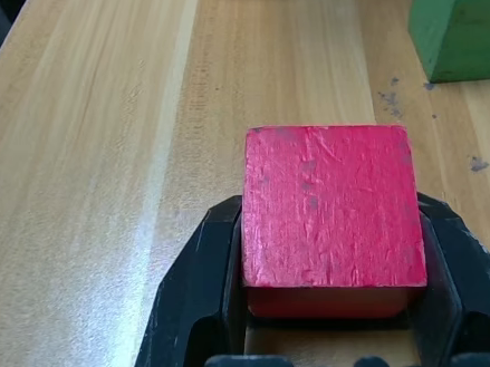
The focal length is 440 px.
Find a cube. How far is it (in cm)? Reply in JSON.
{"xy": [329, 216], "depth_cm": 10.6}
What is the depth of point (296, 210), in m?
0.11
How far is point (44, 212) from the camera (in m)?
0.15
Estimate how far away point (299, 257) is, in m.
0.10
